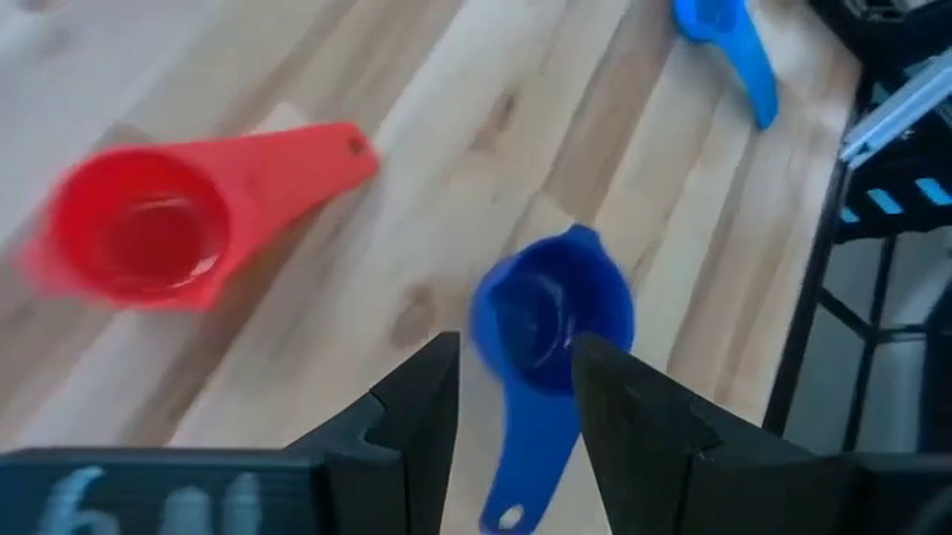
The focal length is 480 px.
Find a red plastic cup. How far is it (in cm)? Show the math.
Position in the image: (164, 210)
Edge pixels: (194, 143), (212, 301)
Apparent size = sqrt((212 - 194)^2 + (301 - 143)^2) = 159 px
Physical size: about 6.2 cm
Depth = focal length * physical size / apparent size = 480 * 6.2 / 159 = 18.7 cm
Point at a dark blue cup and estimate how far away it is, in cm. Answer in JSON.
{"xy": [551, 296], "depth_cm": 26.3}
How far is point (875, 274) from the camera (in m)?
1.845
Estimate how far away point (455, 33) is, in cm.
27.0
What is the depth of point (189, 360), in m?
0.200
